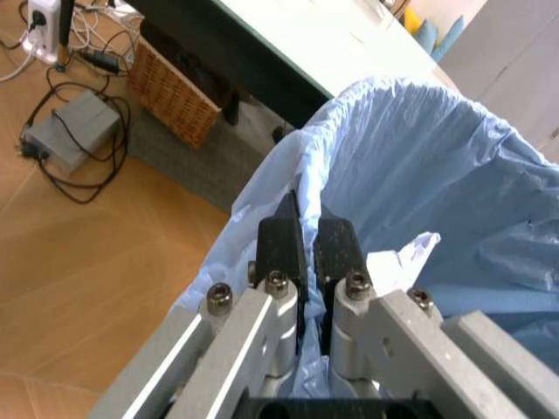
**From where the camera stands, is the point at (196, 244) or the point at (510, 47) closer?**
point at (196, 244)

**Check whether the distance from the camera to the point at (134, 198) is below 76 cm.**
no

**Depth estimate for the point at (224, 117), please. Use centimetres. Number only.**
128.1

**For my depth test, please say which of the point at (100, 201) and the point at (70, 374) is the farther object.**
point at (100, 201)

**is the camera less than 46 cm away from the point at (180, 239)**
no

